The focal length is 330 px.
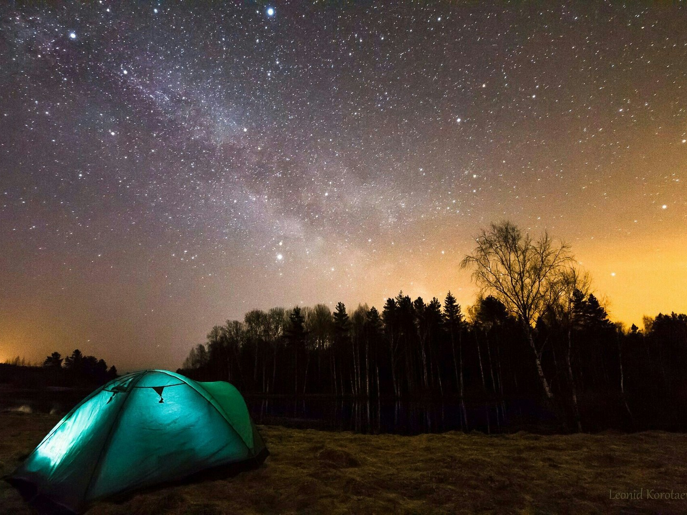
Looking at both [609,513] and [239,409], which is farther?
[239,409]

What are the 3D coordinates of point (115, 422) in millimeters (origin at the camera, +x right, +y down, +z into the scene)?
(-4448, 3267, 6220)

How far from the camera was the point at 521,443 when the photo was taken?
10.1m

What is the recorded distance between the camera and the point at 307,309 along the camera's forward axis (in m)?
60.7

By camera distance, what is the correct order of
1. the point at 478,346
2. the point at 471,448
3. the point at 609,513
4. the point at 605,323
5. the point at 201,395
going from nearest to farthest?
the point at 609,513 → the point at 201,395 → the point at 471,448 → the point at 478,346 → the point at 605,323

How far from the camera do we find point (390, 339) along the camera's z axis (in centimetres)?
4799

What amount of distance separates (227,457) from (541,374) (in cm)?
1696

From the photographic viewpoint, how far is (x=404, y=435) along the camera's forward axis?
44.4 ft

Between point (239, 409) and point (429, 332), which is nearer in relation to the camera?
point (239, 409)

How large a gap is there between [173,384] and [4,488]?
328cm

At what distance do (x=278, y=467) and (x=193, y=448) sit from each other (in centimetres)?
207

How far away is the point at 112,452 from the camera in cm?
588

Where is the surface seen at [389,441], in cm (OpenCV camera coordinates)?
(155, 633, 1107)

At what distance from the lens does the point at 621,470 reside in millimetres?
7110

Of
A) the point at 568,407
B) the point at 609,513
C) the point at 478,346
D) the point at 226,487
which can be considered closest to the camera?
the point at 609,513

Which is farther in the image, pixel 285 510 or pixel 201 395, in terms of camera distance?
pixel 201 395

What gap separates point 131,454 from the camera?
237 inches

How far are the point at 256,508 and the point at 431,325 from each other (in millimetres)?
46493

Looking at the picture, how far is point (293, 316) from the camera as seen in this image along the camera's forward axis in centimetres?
5417

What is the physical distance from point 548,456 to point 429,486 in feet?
14.1

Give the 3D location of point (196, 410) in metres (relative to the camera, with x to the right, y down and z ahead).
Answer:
(-3.29, 3.45, 7.14)

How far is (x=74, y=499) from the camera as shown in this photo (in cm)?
532

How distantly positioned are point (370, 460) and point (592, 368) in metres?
59.6
